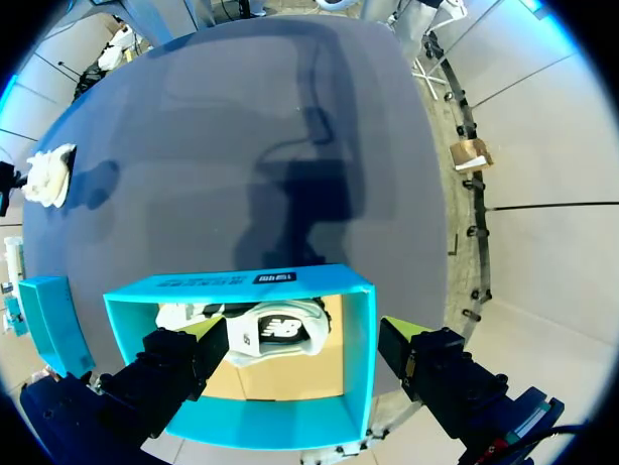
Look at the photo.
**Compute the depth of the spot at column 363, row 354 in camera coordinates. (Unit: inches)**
9.6 inches

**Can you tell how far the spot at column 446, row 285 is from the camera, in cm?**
38.0 centimetres

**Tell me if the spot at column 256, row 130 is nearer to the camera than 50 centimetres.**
yep

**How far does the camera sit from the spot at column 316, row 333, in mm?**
244 millimetres

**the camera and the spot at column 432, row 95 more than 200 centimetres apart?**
nope

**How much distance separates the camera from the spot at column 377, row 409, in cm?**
120.1 centimetres

